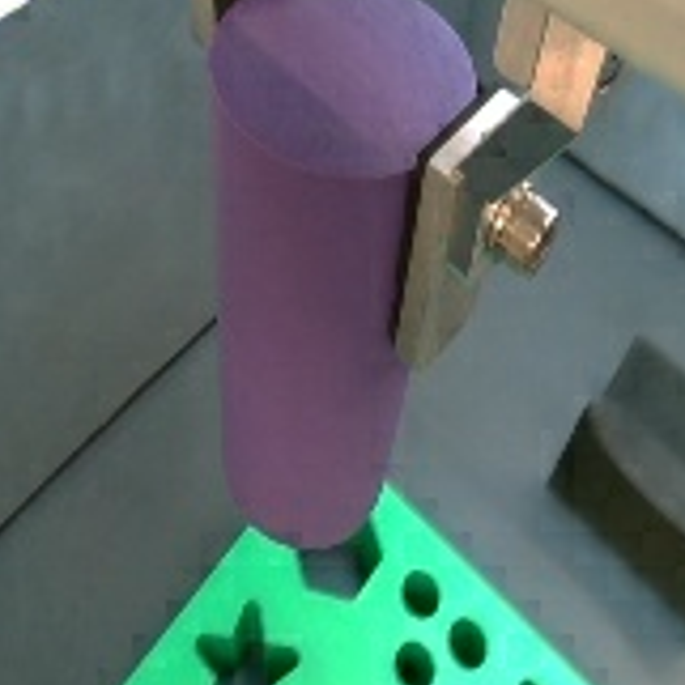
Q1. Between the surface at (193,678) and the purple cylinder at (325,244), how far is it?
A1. 281 mm.

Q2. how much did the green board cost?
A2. can't tell from a photo

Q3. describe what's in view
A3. A smooth purple cylinder is held by metal gripper fingers above a bright green board with cut-out holes, including a star shape and several round ones. The surface underneath is dark grey with thin black lines, and a dark blocky object sits at the right edge.

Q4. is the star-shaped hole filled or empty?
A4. looks empty

